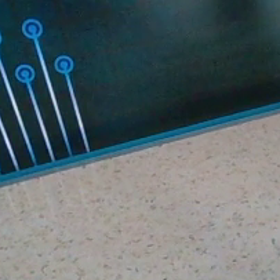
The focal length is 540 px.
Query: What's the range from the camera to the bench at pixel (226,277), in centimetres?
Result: ~37.0 centimetres.
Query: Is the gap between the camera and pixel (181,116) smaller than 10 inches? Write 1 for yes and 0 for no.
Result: 0
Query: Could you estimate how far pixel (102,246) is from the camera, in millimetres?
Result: ~426 millimetres.
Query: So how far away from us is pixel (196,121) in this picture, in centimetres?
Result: ~59.3 centimetres.
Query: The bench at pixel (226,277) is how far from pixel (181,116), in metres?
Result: ~0.249 metres.
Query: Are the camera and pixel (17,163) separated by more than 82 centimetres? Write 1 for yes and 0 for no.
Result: 0
